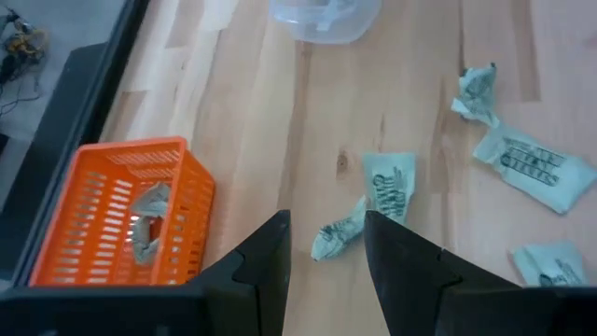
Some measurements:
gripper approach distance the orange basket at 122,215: 14.1 cm.
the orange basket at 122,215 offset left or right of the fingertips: 17.1 cm left.
